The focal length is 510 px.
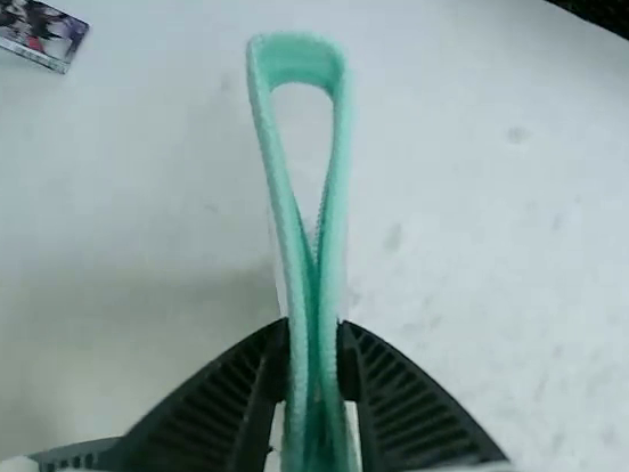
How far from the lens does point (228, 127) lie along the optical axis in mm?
402

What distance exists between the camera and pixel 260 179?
38.4 cm

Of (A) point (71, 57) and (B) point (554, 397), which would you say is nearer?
(B) point (554, 397)

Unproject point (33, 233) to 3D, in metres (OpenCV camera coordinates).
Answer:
(-0.204, -0.002, 0.387)

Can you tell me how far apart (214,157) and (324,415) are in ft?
0.97

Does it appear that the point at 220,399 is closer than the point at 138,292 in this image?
Yes

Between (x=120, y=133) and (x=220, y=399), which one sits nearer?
(x=220, y=399)

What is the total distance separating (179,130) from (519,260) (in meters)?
0.27

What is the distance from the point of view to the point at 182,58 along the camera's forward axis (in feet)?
1.40

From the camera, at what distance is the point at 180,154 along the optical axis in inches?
15.65

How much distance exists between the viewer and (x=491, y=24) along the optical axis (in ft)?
1.34

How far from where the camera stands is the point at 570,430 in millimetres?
306

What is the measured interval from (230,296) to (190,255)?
43mm

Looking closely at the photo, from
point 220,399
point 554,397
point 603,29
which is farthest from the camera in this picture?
point 603,29

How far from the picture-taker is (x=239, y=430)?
0.306 ft

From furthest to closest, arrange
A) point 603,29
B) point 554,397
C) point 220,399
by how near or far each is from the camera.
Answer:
1. point 603,29
2. point 554,397
3. point 220,399

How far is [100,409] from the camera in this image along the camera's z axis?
33.8 centimetres

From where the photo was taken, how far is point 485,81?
393mm

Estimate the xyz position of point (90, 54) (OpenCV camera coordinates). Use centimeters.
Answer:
(-18.3, -14.9, 43.8)

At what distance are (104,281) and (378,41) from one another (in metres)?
0.28

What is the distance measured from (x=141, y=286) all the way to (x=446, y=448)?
0.31m

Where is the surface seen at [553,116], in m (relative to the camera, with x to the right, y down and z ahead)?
(0.178, -0.089, 0.377)

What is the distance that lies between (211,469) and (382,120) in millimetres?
339
